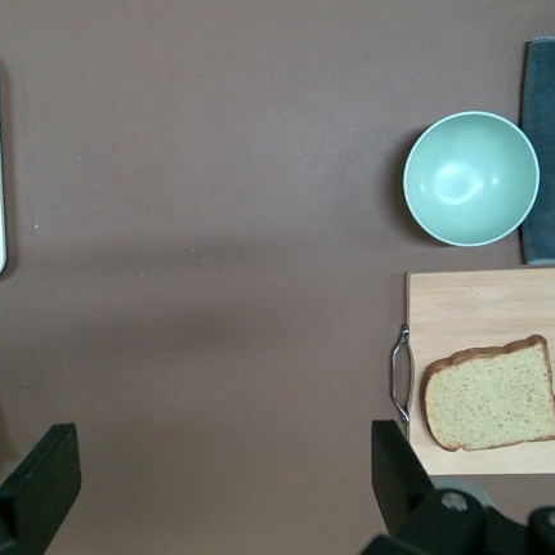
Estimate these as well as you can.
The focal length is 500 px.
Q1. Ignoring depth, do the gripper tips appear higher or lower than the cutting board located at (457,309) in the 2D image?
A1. Lower.

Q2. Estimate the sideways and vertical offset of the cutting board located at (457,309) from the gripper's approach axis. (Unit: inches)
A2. 9.2 in to the right, then 2.1 in down.

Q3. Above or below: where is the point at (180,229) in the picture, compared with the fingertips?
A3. Above.

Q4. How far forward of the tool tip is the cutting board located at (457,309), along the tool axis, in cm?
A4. 37.8 cm.

